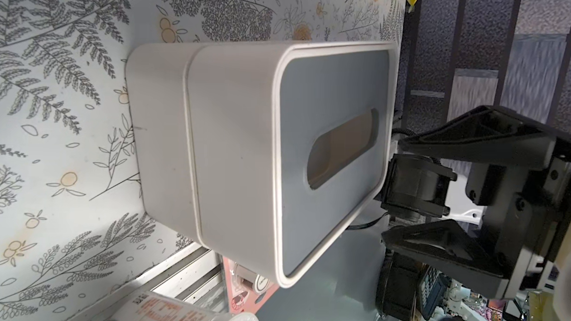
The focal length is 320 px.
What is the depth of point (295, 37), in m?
0.35
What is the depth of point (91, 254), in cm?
20.5
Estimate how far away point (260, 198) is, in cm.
15.6
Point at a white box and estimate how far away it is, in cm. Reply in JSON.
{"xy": [259, 175], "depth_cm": 15.3}
